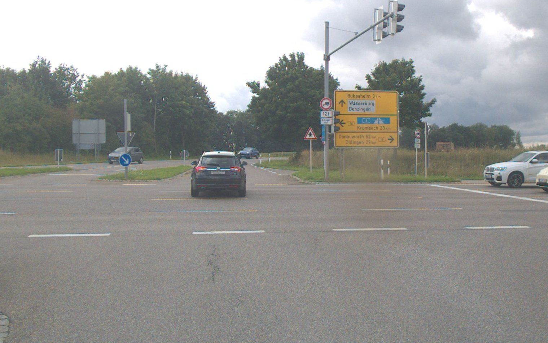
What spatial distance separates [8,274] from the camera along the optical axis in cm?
776

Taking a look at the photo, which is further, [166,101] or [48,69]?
[166,101]

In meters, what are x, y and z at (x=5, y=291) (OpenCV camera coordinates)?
(-3.00, 1.28, 6.74)

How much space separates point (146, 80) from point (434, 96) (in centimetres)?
4482

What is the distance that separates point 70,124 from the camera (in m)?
60.3

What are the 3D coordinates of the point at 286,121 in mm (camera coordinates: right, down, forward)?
(1319, -4704, 58299)

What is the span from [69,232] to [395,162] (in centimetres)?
3745

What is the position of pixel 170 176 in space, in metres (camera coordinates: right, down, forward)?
(-5.32, 0.26, 30.35)

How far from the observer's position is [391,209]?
1560 centimetres

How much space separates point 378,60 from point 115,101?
99.5 feet

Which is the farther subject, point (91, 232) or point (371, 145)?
point (371, 145)

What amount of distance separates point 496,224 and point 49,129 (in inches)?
1997

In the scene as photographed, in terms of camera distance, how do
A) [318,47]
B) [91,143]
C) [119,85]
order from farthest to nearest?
[119,85] > [91,143] > [318,47]

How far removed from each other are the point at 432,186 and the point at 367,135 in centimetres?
570

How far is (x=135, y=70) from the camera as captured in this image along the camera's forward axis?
3183 inches

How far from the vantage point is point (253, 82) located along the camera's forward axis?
2412 inches

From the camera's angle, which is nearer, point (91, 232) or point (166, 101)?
point (91, 232)

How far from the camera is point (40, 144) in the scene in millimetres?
58132

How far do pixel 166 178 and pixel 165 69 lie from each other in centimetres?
5305

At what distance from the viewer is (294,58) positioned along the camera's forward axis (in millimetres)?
60014

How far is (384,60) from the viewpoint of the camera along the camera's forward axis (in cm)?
4641

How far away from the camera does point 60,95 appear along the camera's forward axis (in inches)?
2879

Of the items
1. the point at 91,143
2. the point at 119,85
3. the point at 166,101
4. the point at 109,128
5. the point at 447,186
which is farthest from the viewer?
the point at 166,101
